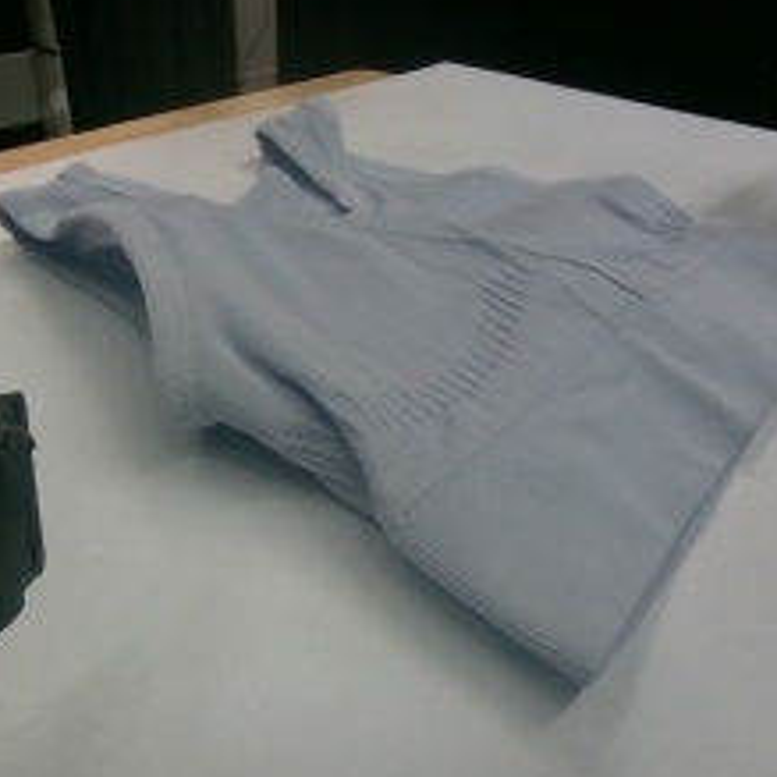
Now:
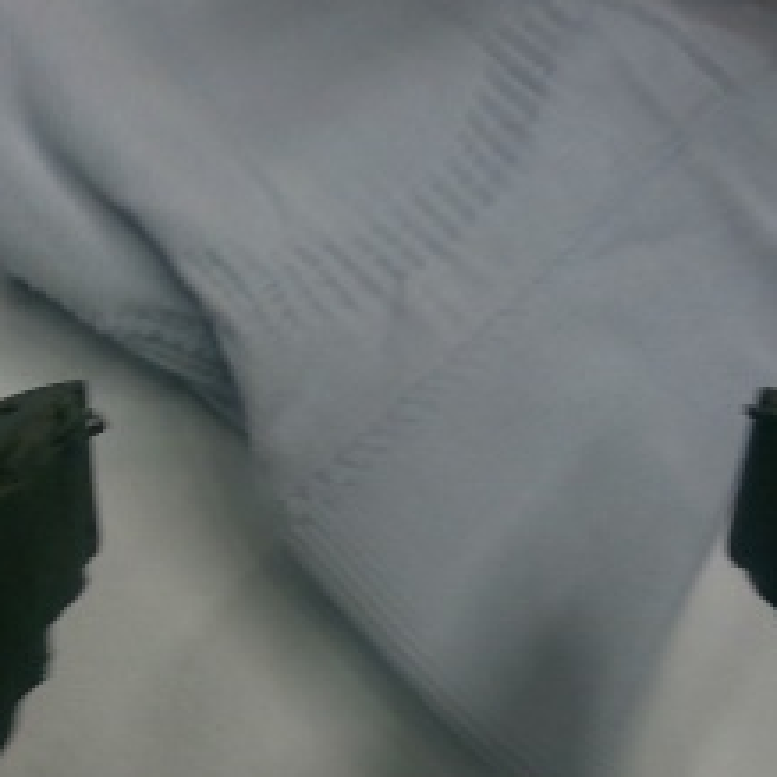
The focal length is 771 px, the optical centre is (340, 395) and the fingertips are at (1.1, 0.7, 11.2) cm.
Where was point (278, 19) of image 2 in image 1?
[356, 281]
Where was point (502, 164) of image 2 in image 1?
[501, 348]
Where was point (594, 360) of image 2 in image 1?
[576, 452]
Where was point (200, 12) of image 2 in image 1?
[311, 285]
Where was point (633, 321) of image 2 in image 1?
[598, 430]
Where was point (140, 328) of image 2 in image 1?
[296, 444]
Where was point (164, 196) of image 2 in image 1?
[308, 367]
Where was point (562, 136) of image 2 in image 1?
[536, 331]
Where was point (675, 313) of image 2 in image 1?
[627, 426]
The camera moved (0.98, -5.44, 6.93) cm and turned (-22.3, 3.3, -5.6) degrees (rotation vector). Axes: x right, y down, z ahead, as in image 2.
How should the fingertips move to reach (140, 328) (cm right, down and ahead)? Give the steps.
In image 1: (296, 444)
Lens distortion: small
Without the rotation = (296, 444) rotated by (22.3, -3.3, 5.6) degrees = (258, 127)
Parallax in y = 127 - 328 = -201 px
Pixels from centre = 127 - 395 = -268 px
Depth = (focal length * move down - pixels from centre * move ahead) / parallax = (771 * (-5.44) - (-268) * 6.93) / (-201) = (-4194.24 - (-1857.24)) / (-201) = -2337 / (-201) = 11.6 cm
Right of the camera = (x - centre x) * depth / focal length = (140 - 340) * 11.6 / 771 = -3.0 cm
Down from the camera = (y - centre y) * depth / focal length = (328 - 395) * 11.6 / 771 = -1.0 cm
Offset = (right, down, depth) - fingertips = (-3.0, -1.0, 11.6) - (1.1, 0.7, 11.2) = (-4.1, -1.7, 0.4) cm
Is that point where the fingertips would close? maybe
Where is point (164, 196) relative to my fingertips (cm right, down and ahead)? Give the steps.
In image 1: (308, 367)
Lens distortion: small
Without the rotation = (308, 367) rotated by (22.3, -3.3, 5.6) degrees = (277, 39)
Parallax in y = 39 - 196 = -157 px
Pixels from centre = 39 - 395 = -356 px
Depth = (focal length * move down - pixels from centre * move ahead) / parallax = (771 * (-5.44) - (-356) * 6.93) / (-157) = (-4194.24 - (-2467.08)) / (-157) = -1727.16 / (-157) = 11.0 cm
Right of the camera = (x - centre x) * depth / focal length = (164 - 340) * 11.0 / 771 = -2.5 cm
Down from the camera = (y - centre y) * depth / focal length = (196 - 395) * 11.0 / 771 = -2.8 cm
Offset = (right, down, depth) - fingertips = (-2.5, -2.8, 11.0) - (1.1, 0.7, 11.2) = (-3.6, -3.5, -0.2) cm
Is that point where the fingertips would close? no
